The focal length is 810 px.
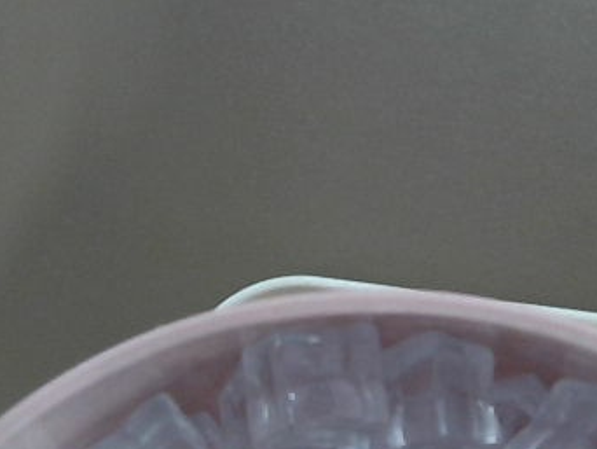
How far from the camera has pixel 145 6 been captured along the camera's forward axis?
23.9 centimetres

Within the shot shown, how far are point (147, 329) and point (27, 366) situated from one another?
0.04 m

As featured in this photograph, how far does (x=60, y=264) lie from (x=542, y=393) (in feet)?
0.48

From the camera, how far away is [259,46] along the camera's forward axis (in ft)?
0.77

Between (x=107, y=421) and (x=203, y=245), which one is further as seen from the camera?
(x=203, y=245)

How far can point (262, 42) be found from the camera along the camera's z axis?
23.4 centimetres

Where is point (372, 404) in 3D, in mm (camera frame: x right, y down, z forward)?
(15, 37, 165)

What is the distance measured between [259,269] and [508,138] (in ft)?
0.27

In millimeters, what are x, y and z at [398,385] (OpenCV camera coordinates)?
(21, 33, 165)

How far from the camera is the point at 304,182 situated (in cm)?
23.3

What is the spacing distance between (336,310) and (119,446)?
0.186 feet

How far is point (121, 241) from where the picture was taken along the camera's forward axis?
24.1 cm

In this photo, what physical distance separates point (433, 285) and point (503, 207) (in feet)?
0.10

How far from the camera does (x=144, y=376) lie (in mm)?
164

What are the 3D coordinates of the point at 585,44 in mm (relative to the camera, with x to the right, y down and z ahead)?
(81, -51, 221)

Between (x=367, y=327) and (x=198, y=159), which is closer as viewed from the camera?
(x=367, y=327)

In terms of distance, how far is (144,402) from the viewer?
0.572 ft

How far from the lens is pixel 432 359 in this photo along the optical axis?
165 millimetres

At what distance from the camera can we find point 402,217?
229 mm

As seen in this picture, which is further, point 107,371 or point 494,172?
point 494,172

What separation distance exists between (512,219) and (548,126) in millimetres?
28
